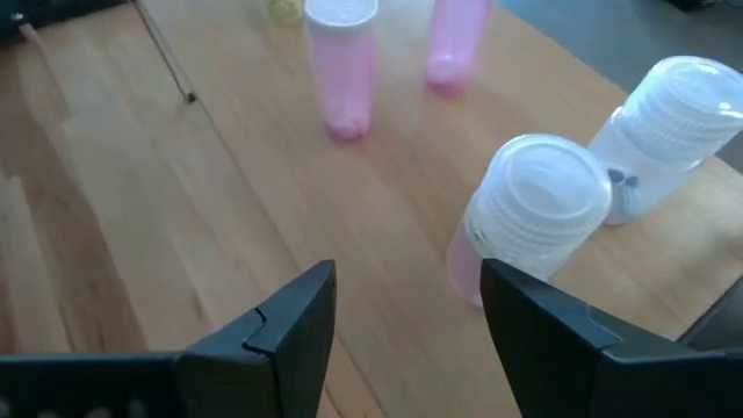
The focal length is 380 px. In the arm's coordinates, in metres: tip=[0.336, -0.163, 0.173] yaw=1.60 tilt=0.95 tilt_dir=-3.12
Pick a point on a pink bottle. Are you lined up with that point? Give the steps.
Pink bottle: pixel (339, 19)
Going straight down, the gripper lands at: (406, 313)
Error right in the image ≈ -0.026 m
Error up in the image ≈ 0.081 m
Image right, in the arm's axes = (cos(yaw), sin(yaw)) = (cos(1.60), sin(1.60)) = (-0.029, 1.000)
Image up, in the arm's axes = (-sin(yaw), cos(yaw)) = (-1.000, -0.029)
Move = error right × image right + error up × image up = -0.026 × (-0.029, 1.000) + 0.081 × (-1.000, -0.029) = (-0.080, -0.028) m
Goal = tip + move = (0.336, -0.163) + (-0.080, -0.028) = (0.256, -0.191) m
Length of the move = √((-0.080)² + (-0.028)²) = 0.085 m
Lined up (within 0.02 m)? 0.085 ≥ 0.02, so no
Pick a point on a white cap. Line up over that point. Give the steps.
White cap: pixel (682, 109)
Going straight down, the gripper lands at: (406, 313)
Error right in the image ≈ 0.087 m
Error up in the image ≈ 0.049 m
Image right, in the arm's axes = (cos(yaw), sin(yaw)) = (cos(1.60), sin(1.60)) = (-0.029, 1.000)
Image up, in the arm's axes = (-sin(yaw), cos(yaw)) = (-1.000, -0.029)
Move = error right × image right + error up × image up = 0.087 × (-0.029, 1.000) + 0.049 × (-1.000, -0.029) = (-0.052, 0.086) m
Goal = tip + move = (0.336, -0.163) + (-0.052, 0.086) = (0.284, -0.077) m
Length of the move = √((-0.052)² + 0.086²) = 0.100 m
Lined up already (within 0.02 m)? 0.100 ≥ 0.02, so no
